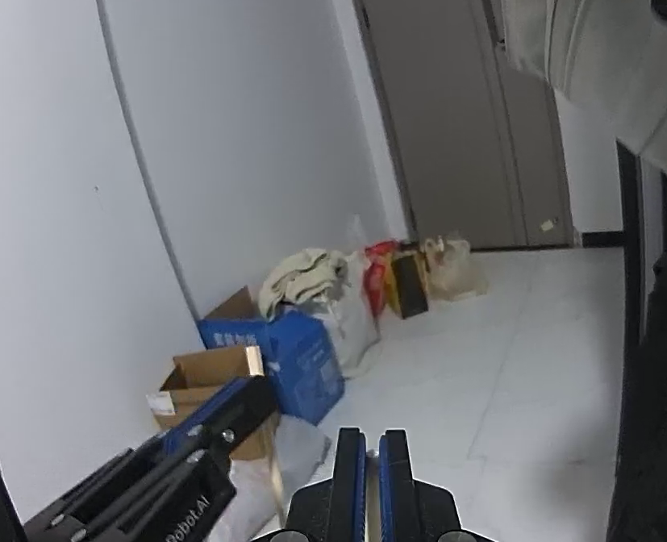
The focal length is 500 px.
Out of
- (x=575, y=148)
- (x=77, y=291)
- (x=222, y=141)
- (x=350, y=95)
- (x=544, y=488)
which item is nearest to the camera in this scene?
(x=544, y=488)

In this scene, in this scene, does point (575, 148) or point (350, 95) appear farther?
point (350, 95)

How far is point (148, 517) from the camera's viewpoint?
0.13 meters

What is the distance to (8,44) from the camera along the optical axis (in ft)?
2.94

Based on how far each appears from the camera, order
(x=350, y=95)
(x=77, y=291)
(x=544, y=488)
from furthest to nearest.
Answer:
(x=350, y=95) > (x=77, y=291) > (x=544, y=488)

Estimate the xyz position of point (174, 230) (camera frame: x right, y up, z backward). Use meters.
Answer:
(-0.451, 0.120, -1.359)

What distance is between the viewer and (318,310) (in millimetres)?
1484

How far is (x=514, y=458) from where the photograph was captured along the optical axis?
1.07 m

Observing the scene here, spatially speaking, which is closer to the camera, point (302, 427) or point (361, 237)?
point (302, 427)

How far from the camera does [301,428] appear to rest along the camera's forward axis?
1.28m

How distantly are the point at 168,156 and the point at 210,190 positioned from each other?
0.619 feet

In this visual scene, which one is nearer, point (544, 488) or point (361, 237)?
point (544, 488)

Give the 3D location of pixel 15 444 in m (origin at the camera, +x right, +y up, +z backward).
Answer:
(-0.708, -0.358, -0.880)

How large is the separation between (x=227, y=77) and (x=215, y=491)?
162.8cm

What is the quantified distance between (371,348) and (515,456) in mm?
767

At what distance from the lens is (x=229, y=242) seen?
1.55m

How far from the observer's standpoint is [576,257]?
6.714ft

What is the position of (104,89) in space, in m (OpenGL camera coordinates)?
(-0.606, 0.486, -1.151)

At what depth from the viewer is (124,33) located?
3.935ft

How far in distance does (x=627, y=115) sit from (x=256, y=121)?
1.64 metres

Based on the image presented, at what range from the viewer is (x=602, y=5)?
142mm

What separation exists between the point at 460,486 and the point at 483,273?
1.16m

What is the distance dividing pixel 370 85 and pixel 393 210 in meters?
0.66
